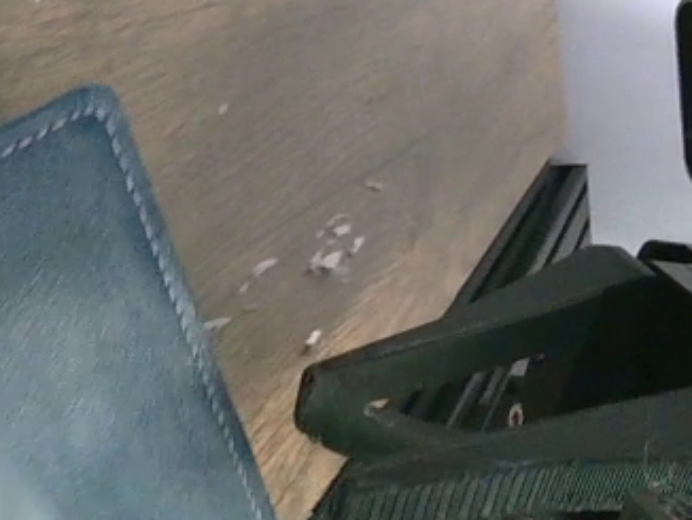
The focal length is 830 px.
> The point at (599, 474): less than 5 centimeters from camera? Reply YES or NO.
NO
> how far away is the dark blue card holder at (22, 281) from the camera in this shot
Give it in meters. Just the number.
0.114
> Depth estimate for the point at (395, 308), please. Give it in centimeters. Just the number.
30.5
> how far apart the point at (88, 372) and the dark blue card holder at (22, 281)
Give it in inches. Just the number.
0.7
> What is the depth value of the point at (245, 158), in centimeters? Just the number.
21.1
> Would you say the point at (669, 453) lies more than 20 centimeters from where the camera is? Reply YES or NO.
NO
